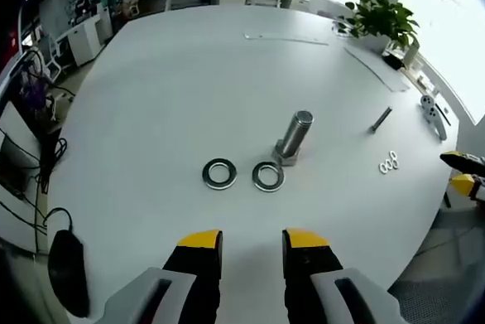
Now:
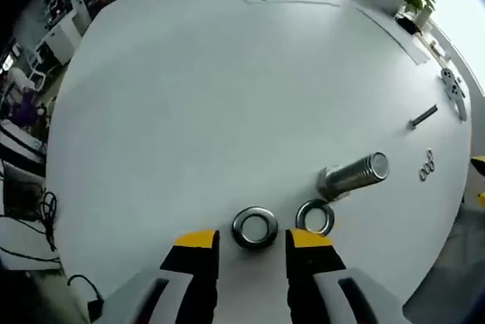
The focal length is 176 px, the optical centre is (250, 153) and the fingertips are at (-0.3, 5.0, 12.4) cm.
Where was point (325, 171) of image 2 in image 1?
[278, 142]
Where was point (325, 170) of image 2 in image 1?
[278, 141]
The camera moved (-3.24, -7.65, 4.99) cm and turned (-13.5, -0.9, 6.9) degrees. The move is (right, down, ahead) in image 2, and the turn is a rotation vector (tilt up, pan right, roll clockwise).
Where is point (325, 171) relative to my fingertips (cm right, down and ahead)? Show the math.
In image 1: (278, 142)
Lens distortion: small
Corrected for the turn = (278, 142) rotated by (13.5, 0.9, -6.9) degrees = (278, 95)
Parallax in y = 95 - 171 = -76 px
Pixels from centre = 95 - 153 = -58 px
Depth = (focal length · move down - pixels from centre · move ahead) / parallax = (176 · (-7.65) - (-58) · 4.99) / (-76) = (-1346.4 - (-289.42)) / (-76) = -1056.98 / (-76) = 13.9 cm
Right of the camera ≈ 6.4 cm
Down from the camera ≈ 1.6 cm
Offset = (right, down, depth) - fingertips = (6.4, 1.6, 13.9) - (-0.3, 5.0, 12.4) = (6.7, -3.4, 1.5) cm
Would closing now pinch that exact spot? no
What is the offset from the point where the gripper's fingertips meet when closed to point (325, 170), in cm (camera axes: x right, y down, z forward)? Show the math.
In image 1: (278, 141)
Lens distortion: small
Corrected for the turn = (278, 141) rotated by (13.5, 0.9, -6.9) degrees = (278, 94)
Parallax in y = 94 - 170 = -76 px
Pixels from centre = 94 - 153 = -59 px
Depth = (focal length · move down - pixels from centre · move ahead) / parallax = (176 · (-7.65) - (-59) · 4.99) / (-76) = (-1346.4 - (-294.41)) / (-76) = -1051.99 / (-76) = 13.8 cm
Right of the camera ≈ 6.4 cm
Down from the camera ≈ 1.4 cm
Offset = (right, down, depth) - fingertips = (6.4, 1.4, 13.8) - (-0.3, 5.0, 12.4) = (6.7, -3.6, 1.4) cm
Would closing now pinch that exact spot? no
